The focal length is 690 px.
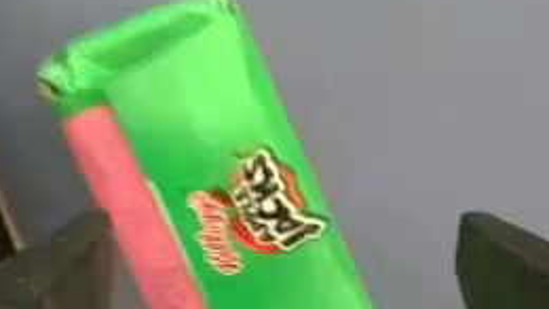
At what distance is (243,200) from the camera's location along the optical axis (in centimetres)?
14.0

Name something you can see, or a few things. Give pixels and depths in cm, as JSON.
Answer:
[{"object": "green cereal box", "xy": [207, 235], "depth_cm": 13.9}]

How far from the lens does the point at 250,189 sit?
0.140 metres

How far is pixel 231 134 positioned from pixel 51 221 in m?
0.131

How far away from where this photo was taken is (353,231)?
0.893 feet

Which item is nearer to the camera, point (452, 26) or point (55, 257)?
point (55, 257)

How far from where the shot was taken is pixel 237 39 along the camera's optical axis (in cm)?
14.0

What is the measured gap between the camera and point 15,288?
0.075 meters

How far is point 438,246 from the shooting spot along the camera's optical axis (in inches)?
11.06

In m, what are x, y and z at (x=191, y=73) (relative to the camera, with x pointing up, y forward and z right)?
(0.016, 0.136, -0.017)

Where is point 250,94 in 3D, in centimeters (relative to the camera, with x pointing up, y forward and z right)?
(1.2, 14.0, -0.5)

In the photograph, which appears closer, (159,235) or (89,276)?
(89,276)

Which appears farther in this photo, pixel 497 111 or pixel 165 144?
pixel 497 111

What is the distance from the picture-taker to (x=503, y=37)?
0.267 metres

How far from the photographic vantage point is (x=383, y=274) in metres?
0.279

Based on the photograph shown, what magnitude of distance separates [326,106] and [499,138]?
0.237 feet

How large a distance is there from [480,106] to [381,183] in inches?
1.92
